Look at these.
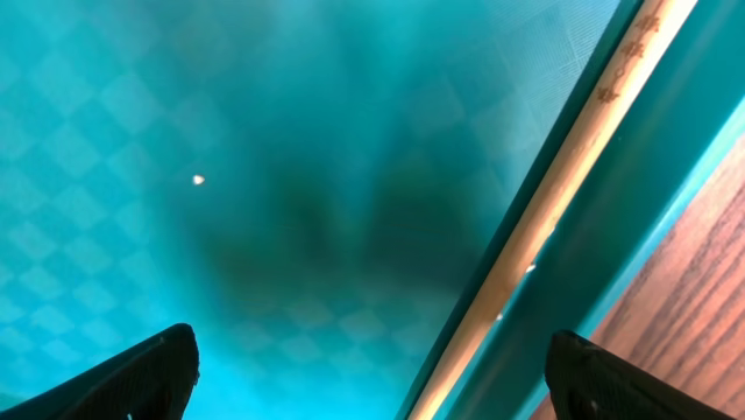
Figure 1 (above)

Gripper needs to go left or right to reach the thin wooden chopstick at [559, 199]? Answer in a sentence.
With the gripper as reference, the thin wooden chopstick at [559, 199] sits to the right.
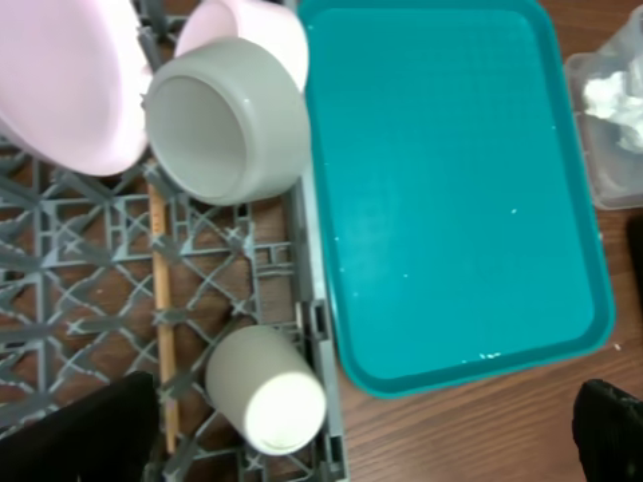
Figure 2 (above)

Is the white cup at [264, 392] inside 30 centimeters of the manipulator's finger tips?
yes
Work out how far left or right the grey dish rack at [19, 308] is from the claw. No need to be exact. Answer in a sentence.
The sideways correction needed to align the end effector with the grey dish rack at [19, 308] is 28 centimeters left.
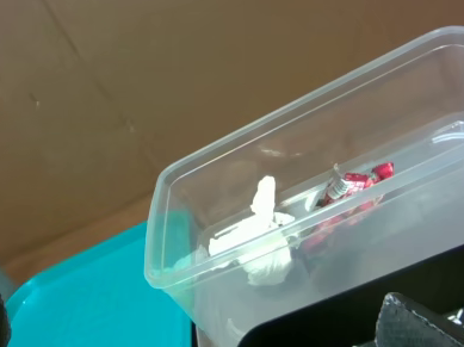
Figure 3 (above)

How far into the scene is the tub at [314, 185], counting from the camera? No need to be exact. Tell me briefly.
The camera depth at the tub at [314, 185] is 42 centimeters.
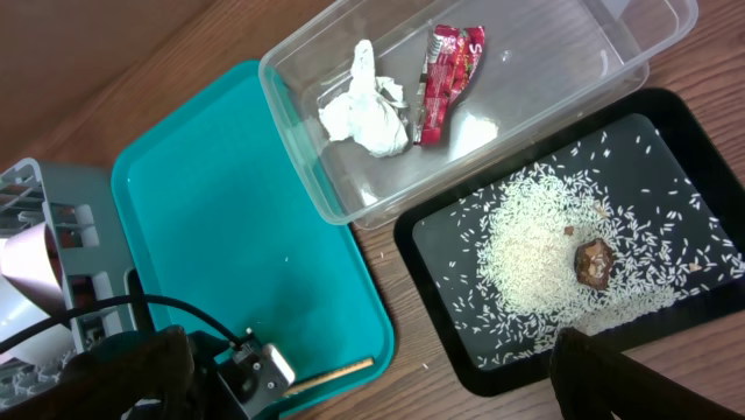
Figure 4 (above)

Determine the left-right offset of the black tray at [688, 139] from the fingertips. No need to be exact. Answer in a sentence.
Compared with the fingertips, the black tray at [688, 139] sits off to the side by 27 centimeters right.
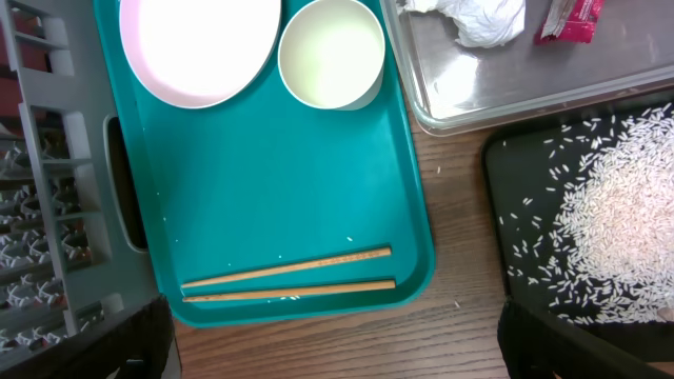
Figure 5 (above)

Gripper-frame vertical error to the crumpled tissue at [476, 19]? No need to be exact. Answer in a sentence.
Viewed through the wrist-mounted camera, the crumpled tissue at [476, 19] is displaced vertically from the gripper's boresight by 8 centimeters up.
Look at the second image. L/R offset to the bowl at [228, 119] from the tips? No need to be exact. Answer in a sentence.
I need to move sideways to line up with the bowl at [228, 119], and the move is 9 centimeters left.
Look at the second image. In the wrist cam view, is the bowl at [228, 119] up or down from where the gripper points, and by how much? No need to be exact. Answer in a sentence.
Viewed through the wrist-mounted camera, the bowl at [228, 119] is displaced vertically from the gripper's boresight by 2 centimeters up.
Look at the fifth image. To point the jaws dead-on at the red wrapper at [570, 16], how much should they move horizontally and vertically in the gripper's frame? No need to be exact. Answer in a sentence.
Lining up the fingers on the red wrapper at [570, 16] means moving them 16 centimeters right and 8 centimeters up.
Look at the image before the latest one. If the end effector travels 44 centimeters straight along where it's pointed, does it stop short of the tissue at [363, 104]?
no
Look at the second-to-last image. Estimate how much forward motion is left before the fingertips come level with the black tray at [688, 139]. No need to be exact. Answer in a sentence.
Counting only the direction the gripper points, the black tray at [688, 139] is ahead of the jaw tips by 25 centimeters.
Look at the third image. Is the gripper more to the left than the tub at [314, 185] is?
yes
